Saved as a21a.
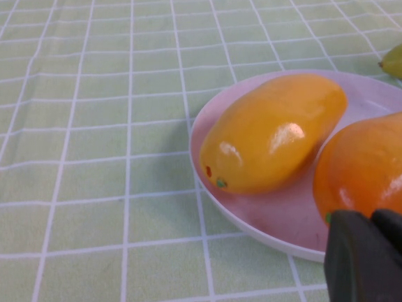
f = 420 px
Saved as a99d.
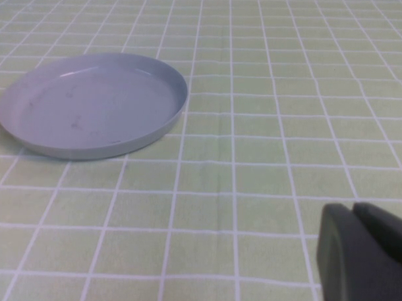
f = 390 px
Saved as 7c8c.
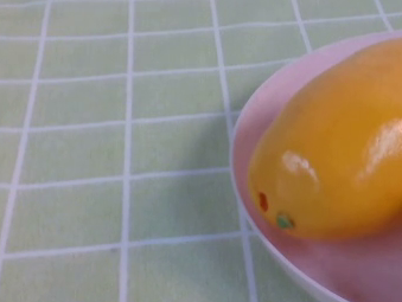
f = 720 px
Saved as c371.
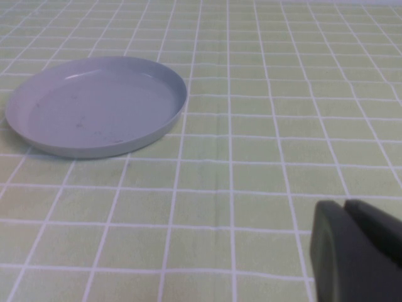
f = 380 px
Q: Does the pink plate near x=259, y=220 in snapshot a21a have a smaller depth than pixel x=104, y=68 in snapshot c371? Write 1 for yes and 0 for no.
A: 1
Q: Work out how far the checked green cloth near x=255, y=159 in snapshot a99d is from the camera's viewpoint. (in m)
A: 0.361 m
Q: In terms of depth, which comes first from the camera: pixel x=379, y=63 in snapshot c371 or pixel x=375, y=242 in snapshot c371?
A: pixel x=375, y=242 in snapshot c371
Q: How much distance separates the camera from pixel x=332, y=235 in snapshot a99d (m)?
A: 0.098 m
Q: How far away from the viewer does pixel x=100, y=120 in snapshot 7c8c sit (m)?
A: 0.350 m
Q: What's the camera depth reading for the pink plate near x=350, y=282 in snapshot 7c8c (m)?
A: 0.261 m
